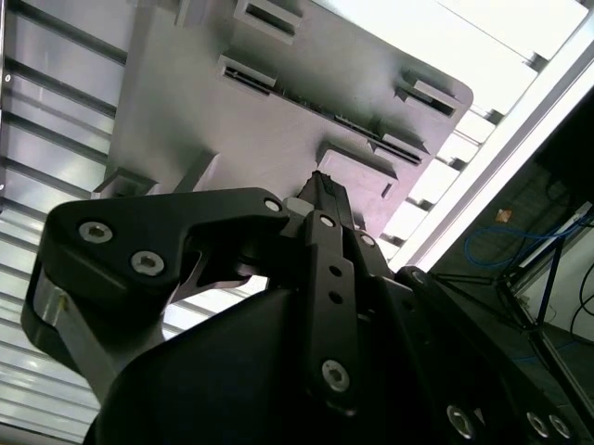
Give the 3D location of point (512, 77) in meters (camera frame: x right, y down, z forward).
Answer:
(0.142, -0.093, 0.238)

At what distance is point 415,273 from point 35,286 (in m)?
0.108

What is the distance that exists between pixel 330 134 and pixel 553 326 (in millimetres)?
1473

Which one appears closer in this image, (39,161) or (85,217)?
(85,217)

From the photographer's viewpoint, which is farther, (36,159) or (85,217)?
(36,159)

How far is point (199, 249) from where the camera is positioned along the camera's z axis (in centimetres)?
10.2

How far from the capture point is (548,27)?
22.2 centimetres

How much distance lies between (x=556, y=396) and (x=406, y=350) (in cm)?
219.6

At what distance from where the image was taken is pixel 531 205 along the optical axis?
3.880 ft

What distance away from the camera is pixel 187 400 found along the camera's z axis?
57 millimetres

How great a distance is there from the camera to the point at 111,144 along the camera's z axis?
27.0 centimetres

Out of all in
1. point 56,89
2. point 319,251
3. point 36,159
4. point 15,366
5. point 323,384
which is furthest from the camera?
point 15,366

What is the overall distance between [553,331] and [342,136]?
4.896 feet

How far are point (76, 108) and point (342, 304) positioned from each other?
26.4 cm

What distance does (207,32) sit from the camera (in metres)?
0.226

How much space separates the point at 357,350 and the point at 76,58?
269 mm

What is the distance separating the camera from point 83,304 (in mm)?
74

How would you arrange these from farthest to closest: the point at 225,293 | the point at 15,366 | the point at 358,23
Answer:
the point at 15,366 → the point at 225,293 → the point at 358,23

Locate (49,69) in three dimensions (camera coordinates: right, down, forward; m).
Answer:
(-0.169, -0.102, 0.249)

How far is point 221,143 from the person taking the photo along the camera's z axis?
0.264 m

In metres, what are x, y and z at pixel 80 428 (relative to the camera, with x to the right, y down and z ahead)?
(-0.292, 0.284, 0.492)

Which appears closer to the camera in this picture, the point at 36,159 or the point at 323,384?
the point at 323,384

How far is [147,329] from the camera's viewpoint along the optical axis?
0.248ft
